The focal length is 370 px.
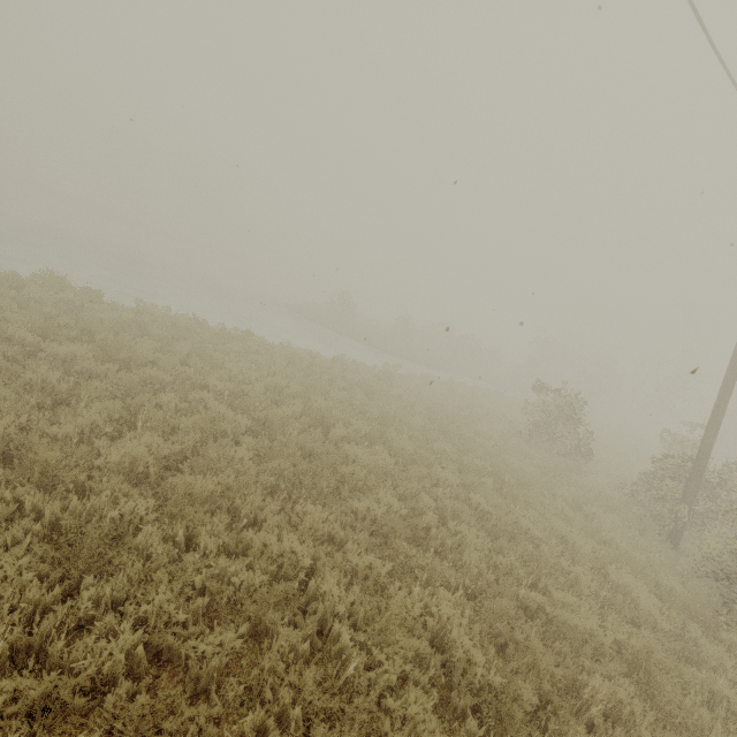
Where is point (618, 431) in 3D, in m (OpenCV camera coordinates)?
(19.18, 4.81, 28.22)

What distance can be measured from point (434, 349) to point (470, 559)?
2942 centimetres

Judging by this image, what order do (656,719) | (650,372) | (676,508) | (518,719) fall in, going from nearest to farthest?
(518,719) → (656,719) → (676,508) → (650,372)

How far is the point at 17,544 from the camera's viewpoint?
3908 millimetres

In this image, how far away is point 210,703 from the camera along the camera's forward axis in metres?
3.31

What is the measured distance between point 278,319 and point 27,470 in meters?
19.8

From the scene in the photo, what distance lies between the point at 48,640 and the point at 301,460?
442 cm

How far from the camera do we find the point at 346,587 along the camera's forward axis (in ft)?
15.8

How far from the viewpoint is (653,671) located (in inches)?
200

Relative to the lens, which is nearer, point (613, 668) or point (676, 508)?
point (613, 668)

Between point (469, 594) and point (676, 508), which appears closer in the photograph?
point (469, 594)

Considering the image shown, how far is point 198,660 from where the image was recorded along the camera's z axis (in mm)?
3609

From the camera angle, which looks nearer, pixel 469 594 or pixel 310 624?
pixel 310 624

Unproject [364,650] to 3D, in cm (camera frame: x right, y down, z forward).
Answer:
(-5, 319, 418)

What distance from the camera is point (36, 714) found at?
269 cm

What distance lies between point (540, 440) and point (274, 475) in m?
12.9

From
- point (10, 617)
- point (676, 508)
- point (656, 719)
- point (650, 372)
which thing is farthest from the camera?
point (650, 372)

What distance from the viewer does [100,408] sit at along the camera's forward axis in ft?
19.6

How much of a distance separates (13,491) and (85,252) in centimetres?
2275

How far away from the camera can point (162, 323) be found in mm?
12578
